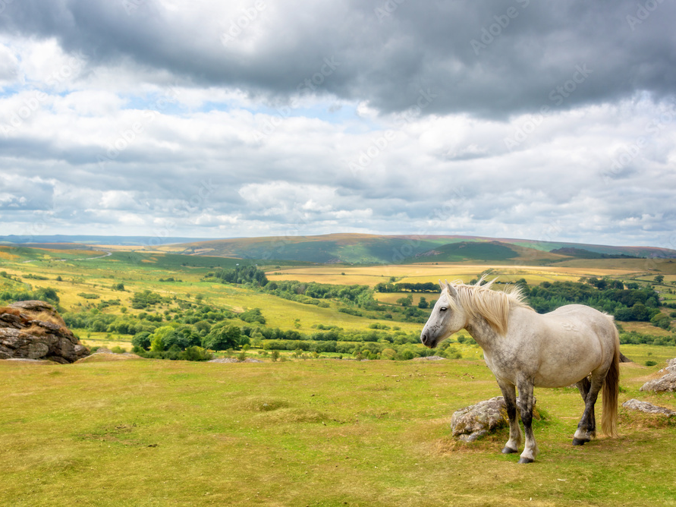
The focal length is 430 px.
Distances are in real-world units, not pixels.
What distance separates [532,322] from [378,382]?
19478 mm

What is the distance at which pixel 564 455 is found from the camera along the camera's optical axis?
11363 mm

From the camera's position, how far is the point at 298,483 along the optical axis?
10.9 meters

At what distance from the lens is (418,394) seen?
2475 cm

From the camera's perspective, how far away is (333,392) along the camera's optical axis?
25520mm

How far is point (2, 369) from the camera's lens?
31.8 meters

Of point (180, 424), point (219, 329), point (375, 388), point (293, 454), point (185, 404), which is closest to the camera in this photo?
point (293, 454)

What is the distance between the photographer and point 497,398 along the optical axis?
14.9 meters

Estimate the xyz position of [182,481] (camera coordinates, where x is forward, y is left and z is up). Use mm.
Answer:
(11142, 3996, -5877)

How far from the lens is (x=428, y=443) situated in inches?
553

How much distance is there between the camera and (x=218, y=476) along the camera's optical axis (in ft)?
37.8

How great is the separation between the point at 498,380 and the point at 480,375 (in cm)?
2256

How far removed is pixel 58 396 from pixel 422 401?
19.7 m

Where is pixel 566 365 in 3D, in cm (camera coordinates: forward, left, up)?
(1091, -577, -284)

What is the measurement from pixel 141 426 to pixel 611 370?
56.6 ft

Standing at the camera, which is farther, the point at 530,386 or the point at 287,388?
the point at 287,388

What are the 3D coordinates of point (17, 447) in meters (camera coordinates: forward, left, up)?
(14.42, 10.63, -6.46)

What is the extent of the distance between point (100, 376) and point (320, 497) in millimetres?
27049

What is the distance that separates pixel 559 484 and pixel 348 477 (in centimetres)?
493

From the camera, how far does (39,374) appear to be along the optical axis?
30.2 m

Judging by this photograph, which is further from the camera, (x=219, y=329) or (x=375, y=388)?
(x=219, y=329)

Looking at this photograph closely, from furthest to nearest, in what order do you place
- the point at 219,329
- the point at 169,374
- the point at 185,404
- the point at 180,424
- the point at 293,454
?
1. the point at 219,329
2. the point at 169,374
3. the point at 185,404
4. the point at 180,424
5. the point at 293,454

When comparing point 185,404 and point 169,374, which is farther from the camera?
point 169,374
